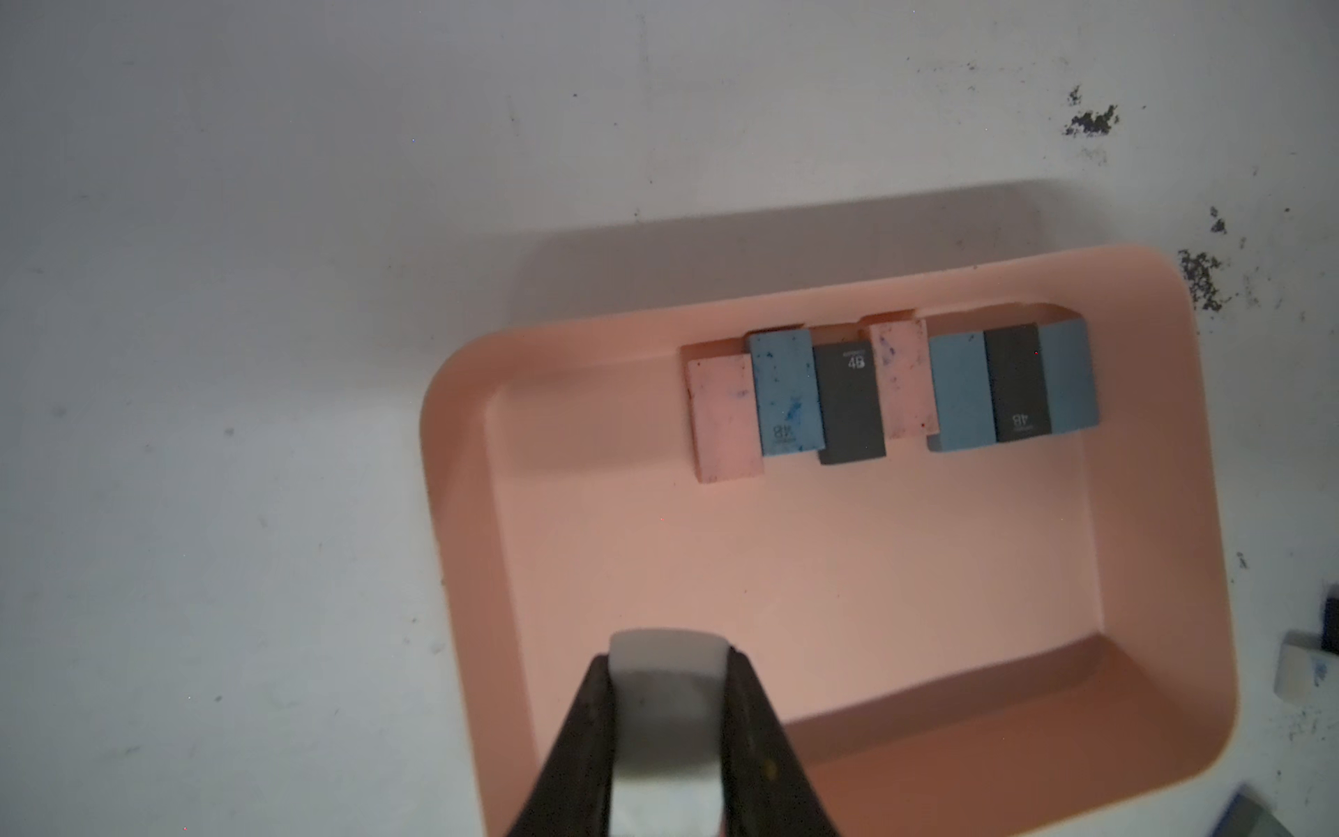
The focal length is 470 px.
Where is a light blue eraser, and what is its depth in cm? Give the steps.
Pixel: (1067, 358)
Edges: (1061, 322), (1076, 430)
Size in pixels = sqrt((1076 - 1061)^2 + (430 - 322)^2) = 109 px
Actual size: about 4.3 cm
Depth = focal length * actual size / size in pixels = 470 * 4.3 / 109 = 18.5 cm
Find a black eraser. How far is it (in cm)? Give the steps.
Pixel: (844, 361)
Edges: (819, 405), (878, 399)
Size in pixels = sqrt((878 - 819)^2 + (405 - 399)^2) = 59 px
Actual size: about 2.5 cm
Depth = focal length * actual size / size in pixels = 470 * 2.5 / 59 = 19.9 cm
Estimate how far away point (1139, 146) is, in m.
0.217
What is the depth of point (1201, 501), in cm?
17.6
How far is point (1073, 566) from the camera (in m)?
0.211
